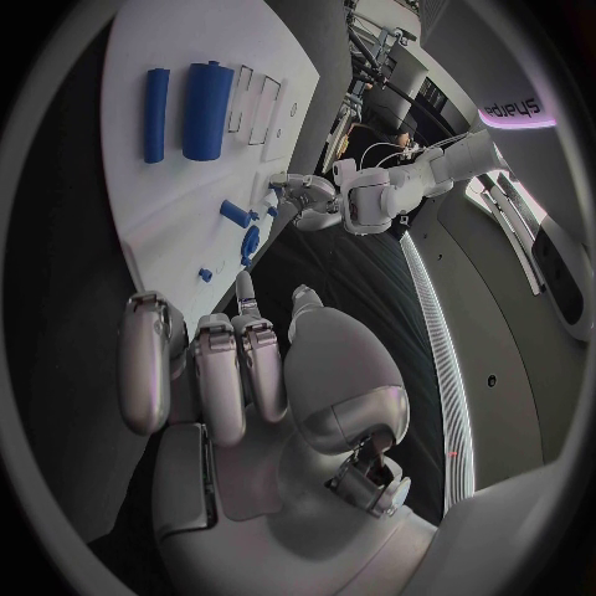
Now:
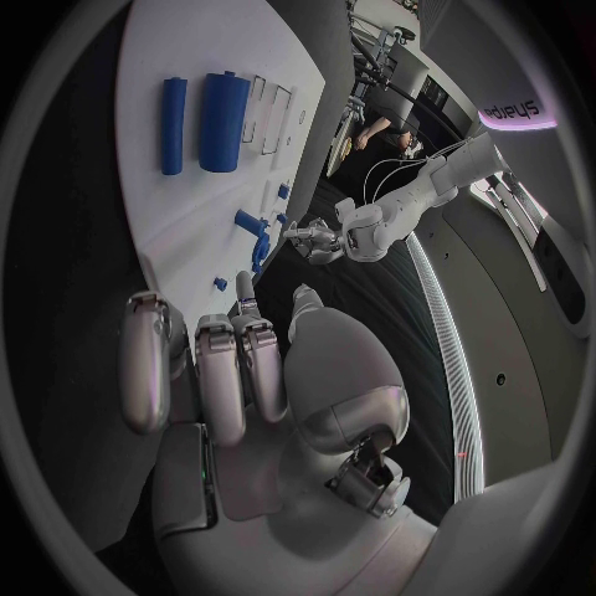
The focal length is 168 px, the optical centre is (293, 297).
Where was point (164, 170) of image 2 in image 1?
[146, 158]
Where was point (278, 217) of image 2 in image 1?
[269, 211]
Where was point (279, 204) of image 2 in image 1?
[270, 197]
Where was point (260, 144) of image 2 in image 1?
[247, 134]
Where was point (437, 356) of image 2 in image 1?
[429, 357]
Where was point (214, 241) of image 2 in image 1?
[198, 231]
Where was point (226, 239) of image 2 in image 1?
[211, 229]
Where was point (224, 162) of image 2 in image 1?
[207, 150]
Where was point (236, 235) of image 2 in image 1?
[222, 226]
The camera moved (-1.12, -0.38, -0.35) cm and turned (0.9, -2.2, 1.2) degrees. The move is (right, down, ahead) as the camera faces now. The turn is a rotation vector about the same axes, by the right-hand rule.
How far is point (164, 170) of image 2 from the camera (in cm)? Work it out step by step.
Match in image 1: (146, 158)
Lens distortion: too large to triangulate
Depth by eye ≈ 7.9 cm
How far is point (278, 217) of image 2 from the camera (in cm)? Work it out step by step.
Match in image 1: (269, 211)
Lens distortion: too large to triangulate
Depth by eye ≈ 38.6 cm
